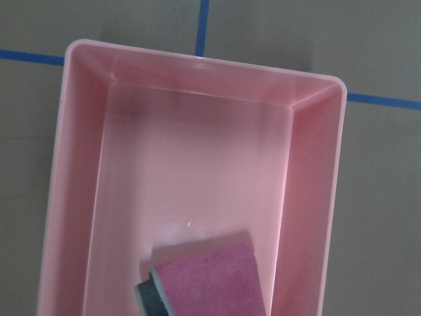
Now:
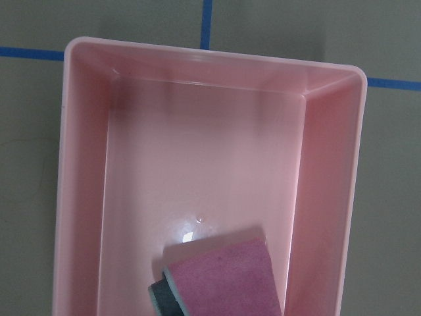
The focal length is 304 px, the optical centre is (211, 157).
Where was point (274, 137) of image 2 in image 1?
[263, 146]
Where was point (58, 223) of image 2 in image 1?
[51, 214]
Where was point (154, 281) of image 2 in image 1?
[140, 281]
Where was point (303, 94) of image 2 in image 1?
[291, 105]
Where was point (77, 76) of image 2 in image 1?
[77, 76]
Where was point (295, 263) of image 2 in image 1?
[281, 268]
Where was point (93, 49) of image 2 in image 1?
[93, 52]
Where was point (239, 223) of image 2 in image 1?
[226, 227]
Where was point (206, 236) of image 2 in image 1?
[194, 238]
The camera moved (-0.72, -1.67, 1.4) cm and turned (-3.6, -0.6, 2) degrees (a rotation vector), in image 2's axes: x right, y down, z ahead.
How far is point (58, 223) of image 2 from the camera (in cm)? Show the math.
Match in image 1: (51, 214)
Lens distortion: small
With the camera's turn undone = (51, 214) rotated by (3.6, 0.6, -2) degrees = (58, 200)
Parallax in y = 200 - 223 = -23 px
Pixels from centre = 200 - 157 = 43 px
Depth = (focal length · move down - pixels from centre · move ahead) / parallax = (304 · (-1.67) - 43 · 1.4) / (-23) = (-507.68 - 60.2) / (-23) = -567.88 / (-23) = 24.7 cm
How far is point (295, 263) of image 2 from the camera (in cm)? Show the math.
Match in image 1: (281, 268)
Lens distortion: small
With the camera's turn undone = (281, 268) rotated by (3.6, 0.6, -2) degrees = (286, 245)
Parallax in y = 245 - 263 = -18 px
Pixels from centre = 245 - 157 = 88 px
Depth = (focal length · move down - pixels from centre · move ahead) / parallax = (304 · (-1.67) - 88 · 1.4) / (-18) = (-507.68 - 123.2) / (-18) = -630.88 / (-18) = 35.0 cm
